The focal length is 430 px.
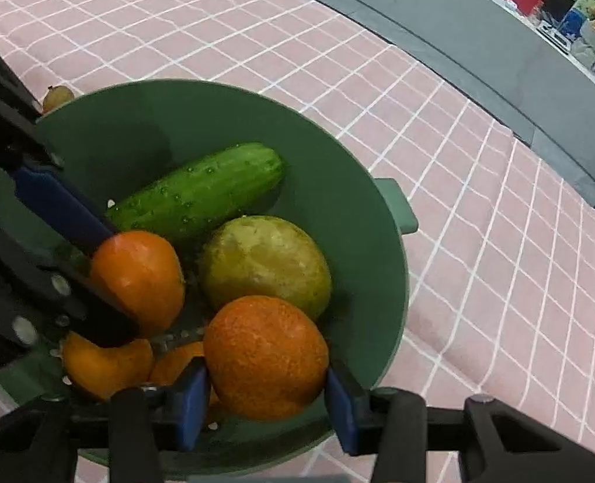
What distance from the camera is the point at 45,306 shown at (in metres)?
0.10

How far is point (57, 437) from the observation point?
70mm

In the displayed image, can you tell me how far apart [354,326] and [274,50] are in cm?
31.5

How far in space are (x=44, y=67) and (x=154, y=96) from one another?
0.18 meters

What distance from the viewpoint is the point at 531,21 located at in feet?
4.28

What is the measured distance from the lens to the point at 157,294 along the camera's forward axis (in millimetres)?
156

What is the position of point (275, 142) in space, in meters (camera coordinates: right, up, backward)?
(-0.012, 0.056, -0.241)

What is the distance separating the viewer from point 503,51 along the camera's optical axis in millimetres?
1372

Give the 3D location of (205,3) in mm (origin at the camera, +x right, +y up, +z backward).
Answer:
(-99, 270, -434)

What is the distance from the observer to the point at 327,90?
0.40m

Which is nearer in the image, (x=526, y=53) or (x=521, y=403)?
(x=521, y=403)

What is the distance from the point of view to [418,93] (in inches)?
17.86

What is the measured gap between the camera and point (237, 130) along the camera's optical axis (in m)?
0.24

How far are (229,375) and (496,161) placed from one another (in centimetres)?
40.6

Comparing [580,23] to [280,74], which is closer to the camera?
[280,74]

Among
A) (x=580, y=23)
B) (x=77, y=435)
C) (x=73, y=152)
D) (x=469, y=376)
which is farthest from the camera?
(x=580, y=23)

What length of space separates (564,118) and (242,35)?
4.793 feet

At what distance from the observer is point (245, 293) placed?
19.8cm

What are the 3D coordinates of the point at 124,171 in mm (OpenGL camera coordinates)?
(-100, 42, -240)

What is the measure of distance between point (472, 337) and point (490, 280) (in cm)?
6.2

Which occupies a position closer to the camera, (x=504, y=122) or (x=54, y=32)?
(x=54, y=32)

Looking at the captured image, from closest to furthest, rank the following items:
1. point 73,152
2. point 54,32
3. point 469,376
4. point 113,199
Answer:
1. point 73,152
2. point 113,199
3. point 469,376
4. point 54,32

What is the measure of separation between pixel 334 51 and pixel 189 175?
30.9cm
